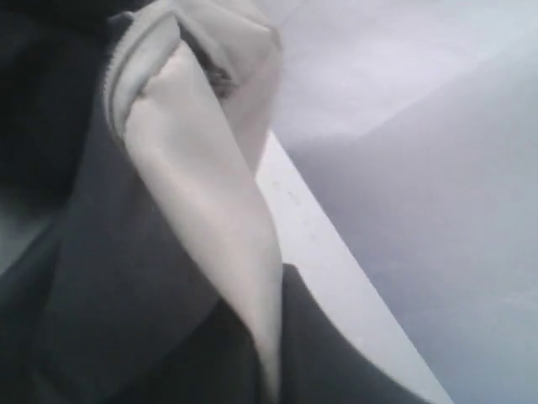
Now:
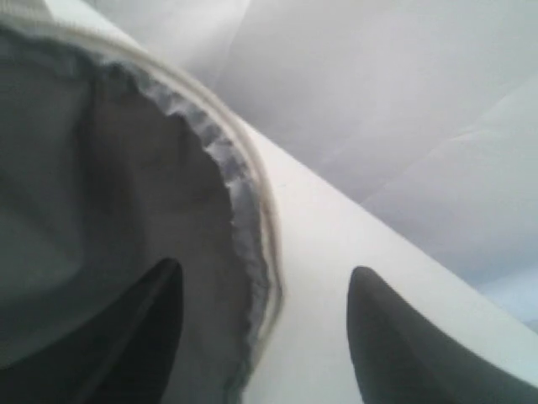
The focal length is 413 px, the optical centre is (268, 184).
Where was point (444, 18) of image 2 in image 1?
[530, 210]
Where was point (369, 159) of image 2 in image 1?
[415, 286]
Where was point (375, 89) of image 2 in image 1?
[447, 236]
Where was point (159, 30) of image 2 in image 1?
[281, 117]
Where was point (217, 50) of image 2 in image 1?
[323, 152]
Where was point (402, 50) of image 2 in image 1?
[485, 217]
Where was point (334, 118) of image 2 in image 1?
[399, 242]
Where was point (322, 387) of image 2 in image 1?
out of view
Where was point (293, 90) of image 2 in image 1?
[374, 207]
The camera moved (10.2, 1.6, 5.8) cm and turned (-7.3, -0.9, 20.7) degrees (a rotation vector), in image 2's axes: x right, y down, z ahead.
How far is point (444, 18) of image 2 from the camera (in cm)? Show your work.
Match in image 1: (530, 210)
Lens distortion: small
With the camera's turn undone = (530, 210) rotated by (7.3, 0.9, -20.7) degrees = (526, 60)
Disparity in x = 526 - 444 = 82 px
Pixels from centre = 526 - 268 = 258 px
Depth = (focal length * move right - pixels from centre * move ahead) / disparity = (413 * 10.2 - 258 * 5.8) / 82 = (4212.6 - 1496.4) / 82 = 2716.2 / 82 = 33.1 cm
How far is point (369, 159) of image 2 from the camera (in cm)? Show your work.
Match in image 1: (415, 286)
Lens distortion: small
With the camera's turn undone = (415, 286) rotated by (7.3, 0.9, -20.7) degrees = (437, 175)
Disparity in x = 437 - 369 = 68 px
Pixels from centre = 437 - 268 = 169 px
Depth = (focal length * move right - pixels from centre * move ahead) / disparity = (413 * 10.2 - 169 * 5.8) / 68 = (4212.6 - 980.2) / 68 = 3232.4 / 68 = 47.5 cm
